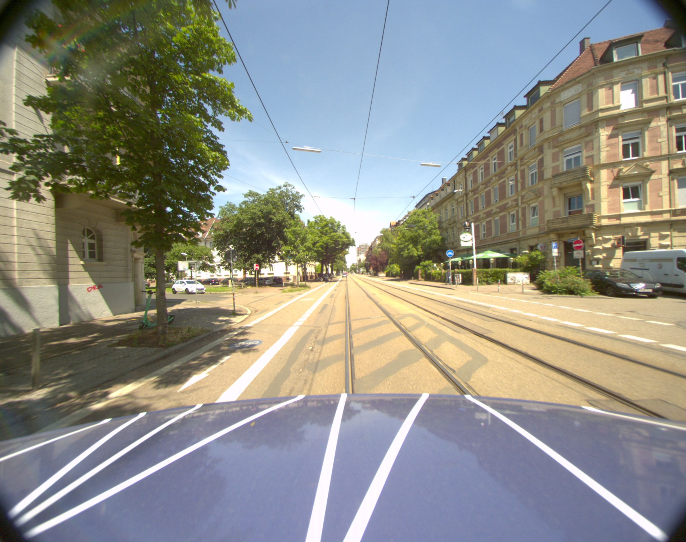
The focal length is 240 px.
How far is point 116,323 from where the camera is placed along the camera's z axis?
345 inches

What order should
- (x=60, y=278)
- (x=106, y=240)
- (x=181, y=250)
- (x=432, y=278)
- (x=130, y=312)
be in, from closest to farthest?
(x=181, y=250) → (x=60, y=278) → (x=106, y=240) → (x=130, y=312) → (x=432, y=278)

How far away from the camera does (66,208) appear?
7.66 meters

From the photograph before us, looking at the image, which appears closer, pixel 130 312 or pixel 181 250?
pixel 181 250

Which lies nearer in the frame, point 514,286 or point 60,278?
point 60,278

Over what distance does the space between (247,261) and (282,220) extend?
25.2ft

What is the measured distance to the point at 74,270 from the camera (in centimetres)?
821

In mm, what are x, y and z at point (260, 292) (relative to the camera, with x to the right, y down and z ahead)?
(-8455, 1874, 24413)

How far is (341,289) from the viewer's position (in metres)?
23.4

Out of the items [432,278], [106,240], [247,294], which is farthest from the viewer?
[432,278]

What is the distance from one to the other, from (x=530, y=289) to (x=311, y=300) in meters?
15.6

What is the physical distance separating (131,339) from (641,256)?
24533mm

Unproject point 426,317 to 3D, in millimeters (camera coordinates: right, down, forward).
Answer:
(2977, 1570, 8707)

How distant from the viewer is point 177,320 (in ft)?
30.9

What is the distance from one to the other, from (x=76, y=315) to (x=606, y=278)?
26.3 m

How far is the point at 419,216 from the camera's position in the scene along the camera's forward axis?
37.5 metres

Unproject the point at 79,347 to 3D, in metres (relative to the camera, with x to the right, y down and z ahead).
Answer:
(-6.57, 1.82, 5.98)

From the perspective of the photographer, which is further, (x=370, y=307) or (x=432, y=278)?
(x=432, y=278)

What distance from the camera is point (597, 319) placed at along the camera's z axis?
7.71 meters

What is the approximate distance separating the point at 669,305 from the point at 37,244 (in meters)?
23.1

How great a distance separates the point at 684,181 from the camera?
52.7ft

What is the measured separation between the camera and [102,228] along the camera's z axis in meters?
9.23

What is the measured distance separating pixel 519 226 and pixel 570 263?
5.91 m
